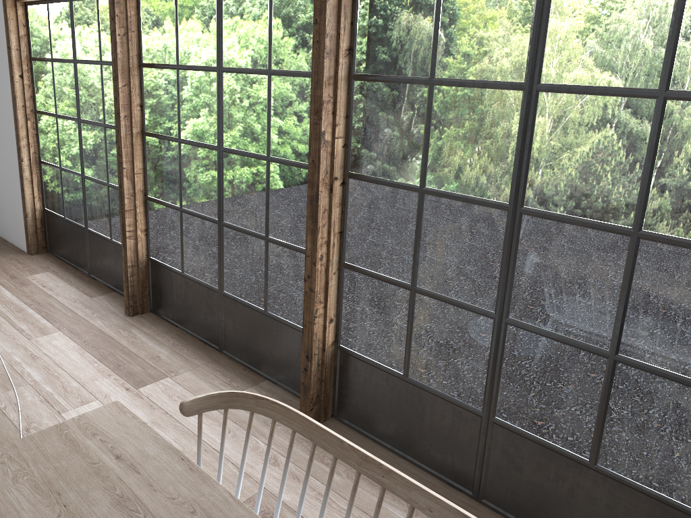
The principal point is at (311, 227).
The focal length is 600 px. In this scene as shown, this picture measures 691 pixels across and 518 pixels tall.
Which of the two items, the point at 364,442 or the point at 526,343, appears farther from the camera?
the point at 364,442

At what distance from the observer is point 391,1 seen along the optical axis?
7.86 feet

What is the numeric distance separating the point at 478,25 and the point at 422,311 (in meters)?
1.17

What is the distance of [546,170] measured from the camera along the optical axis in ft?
6.78

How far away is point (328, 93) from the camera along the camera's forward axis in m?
2.56

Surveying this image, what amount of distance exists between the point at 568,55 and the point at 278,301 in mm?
1889

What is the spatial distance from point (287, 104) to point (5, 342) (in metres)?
2.38

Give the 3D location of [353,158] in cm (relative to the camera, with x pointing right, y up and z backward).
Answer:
(19, 31, -268)

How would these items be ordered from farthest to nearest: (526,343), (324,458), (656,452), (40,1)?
(40,1) → (324,458) → (526,343) → (656,452)

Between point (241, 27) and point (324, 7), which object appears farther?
point (241, 27)

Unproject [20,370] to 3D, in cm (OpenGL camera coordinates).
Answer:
(-166, -82, -342)

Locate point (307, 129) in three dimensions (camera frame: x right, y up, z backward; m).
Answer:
(-0.02, 0.47, -2.85)

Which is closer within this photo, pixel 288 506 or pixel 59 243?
pixel 288 506

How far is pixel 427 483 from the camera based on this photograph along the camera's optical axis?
261 centimetres

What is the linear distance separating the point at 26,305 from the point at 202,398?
309 cm

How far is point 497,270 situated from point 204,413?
5.54 ft

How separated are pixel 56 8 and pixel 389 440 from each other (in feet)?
12.8

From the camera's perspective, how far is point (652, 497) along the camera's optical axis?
200cm

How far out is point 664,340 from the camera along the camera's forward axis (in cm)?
189

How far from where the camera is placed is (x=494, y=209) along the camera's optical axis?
223cm

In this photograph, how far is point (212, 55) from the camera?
3.26 metres

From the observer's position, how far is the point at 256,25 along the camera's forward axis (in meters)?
2.98

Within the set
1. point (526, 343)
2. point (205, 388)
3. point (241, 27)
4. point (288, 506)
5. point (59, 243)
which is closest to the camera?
point (526, 343)
